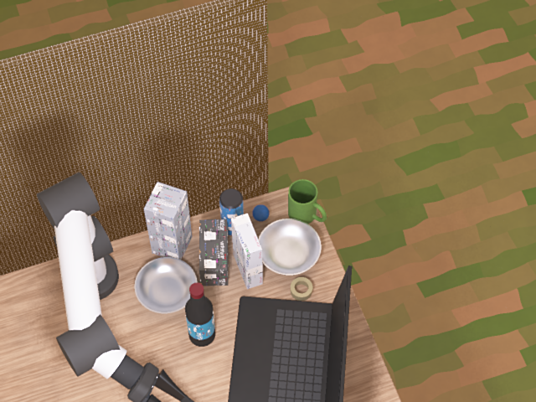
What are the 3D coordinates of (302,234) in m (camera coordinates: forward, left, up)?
(2.851, -0.081, -0.077)

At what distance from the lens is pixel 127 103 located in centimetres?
295.2

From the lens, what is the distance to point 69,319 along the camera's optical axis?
2.465m

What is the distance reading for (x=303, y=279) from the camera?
2786 millimetres

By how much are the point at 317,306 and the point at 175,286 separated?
328mm

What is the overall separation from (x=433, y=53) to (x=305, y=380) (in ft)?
5.499

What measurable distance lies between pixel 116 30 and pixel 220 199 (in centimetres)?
44.2

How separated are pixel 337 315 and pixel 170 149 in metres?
0.769

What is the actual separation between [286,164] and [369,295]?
510 mm

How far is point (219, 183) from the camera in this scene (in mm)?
3417

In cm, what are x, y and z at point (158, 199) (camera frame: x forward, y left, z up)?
(267.1, 23.8, 0.3)

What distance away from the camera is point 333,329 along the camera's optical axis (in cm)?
267.3

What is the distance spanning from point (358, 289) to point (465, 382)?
411mm

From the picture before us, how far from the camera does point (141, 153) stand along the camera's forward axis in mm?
3156

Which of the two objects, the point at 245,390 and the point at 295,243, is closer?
the point at 245,390

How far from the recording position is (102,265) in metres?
2.732

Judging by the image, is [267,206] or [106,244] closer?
[106,244]

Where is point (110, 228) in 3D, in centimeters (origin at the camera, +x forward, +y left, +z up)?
(341.5, 43.9, -7.6)

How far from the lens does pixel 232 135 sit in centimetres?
323.1

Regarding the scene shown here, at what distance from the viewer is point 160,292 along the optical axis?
278.7 cm
